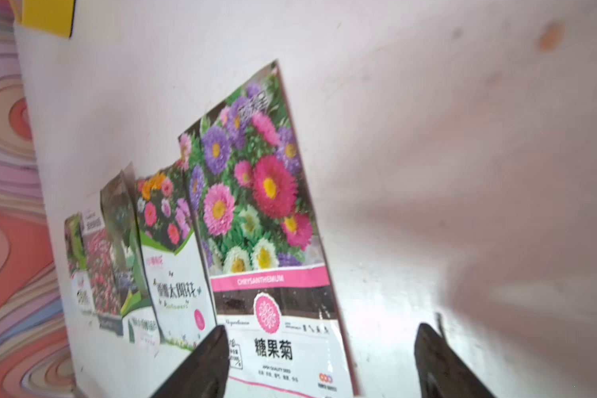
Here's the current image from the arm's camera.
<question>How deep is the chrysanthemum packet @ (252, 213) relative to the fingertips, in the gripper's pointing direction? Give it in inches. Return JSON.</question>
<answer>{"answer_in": 3.3}</answer>
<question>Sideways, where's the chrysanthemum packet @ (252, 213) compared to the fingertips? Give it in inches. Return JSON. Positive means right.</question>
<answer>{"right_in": -1.9}</answer>
